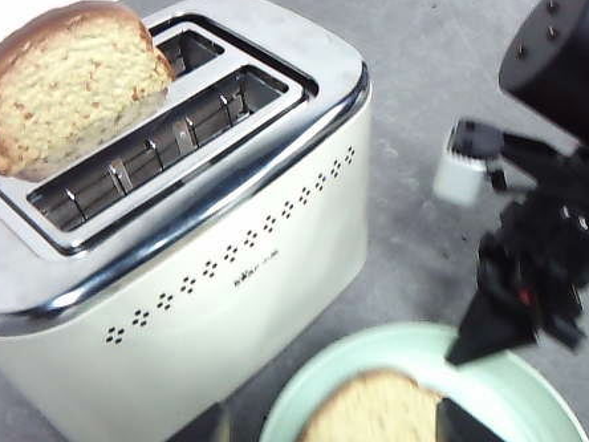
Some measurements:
> The bread at pixel (80, 73): lateral and vertical shift needed to align the TCP in inches? Roughly is fine.
5 to the left, 2 up
> In which direction and by how much should the end effector translate sideways to align with the toaster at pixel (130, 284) in inches? Roughly is fine.
4 to the left
> can u tell if the mint-green plate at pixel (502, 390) is left or right of gripper
right
> how far is the toaster in front of gripper along the direction its pointing
(in inches) Roughly is fine. Just the number.
6
> Distance from the jaw tips to the bread at pixel (80, 73) along the approach axis in inches? Roughly is fine. Just the number.
9
> Suppose you drive the end effector forward by 4.2 inches. Would you still come up short of the mint-green plate?
yes
